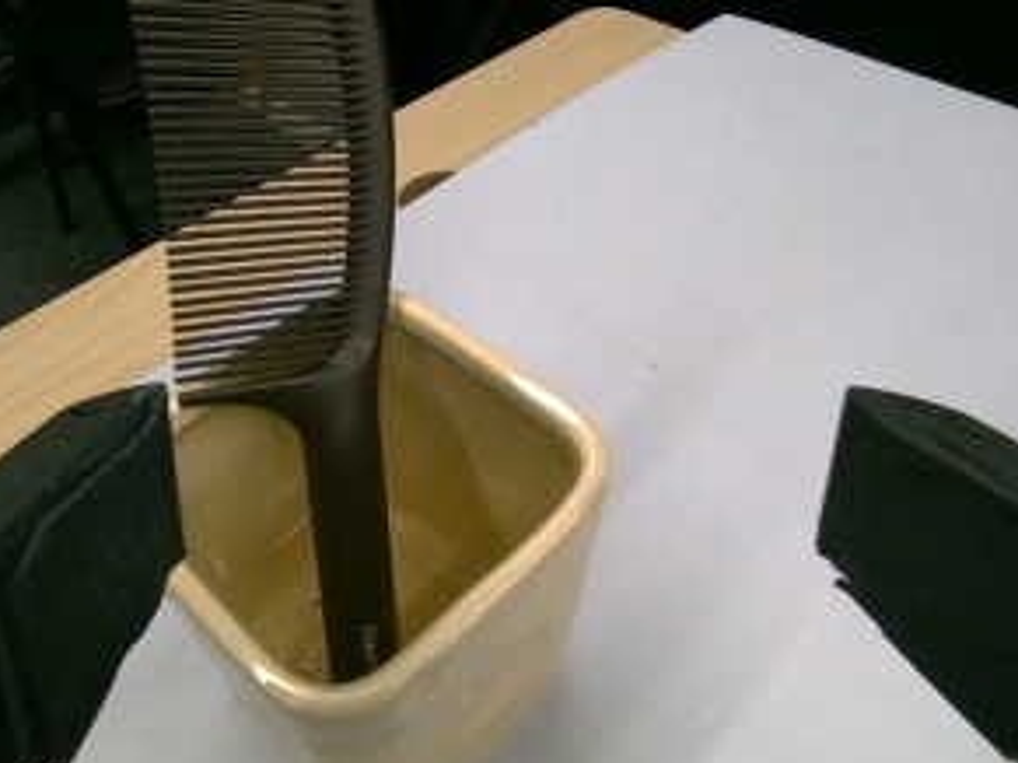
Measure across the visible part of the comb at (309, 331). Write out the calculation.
Real size ~ 4.3 cm
Opposite edges: (176, 348), (384, 323)
Size in the image = sqrt((384 - 176)**2 + (348 - 323)**2) = 209 px
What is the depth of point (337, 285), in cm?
15.6
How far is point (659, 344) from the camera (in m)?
0.31
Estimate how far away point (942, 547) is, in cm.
7.9
